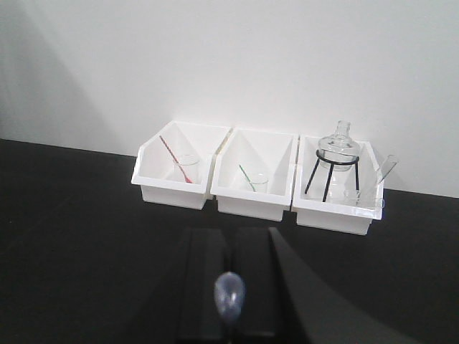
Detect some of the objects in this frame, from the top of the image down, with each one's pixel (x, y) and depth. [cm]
clear glass flask: [338, 147]; 65.9 cm
white plastic bin: [273, 155]; 84.1 cm
white plastic bin: [153, 168]; 73.9 cm
white plastic bin: [310, 211]; 64.6 cm

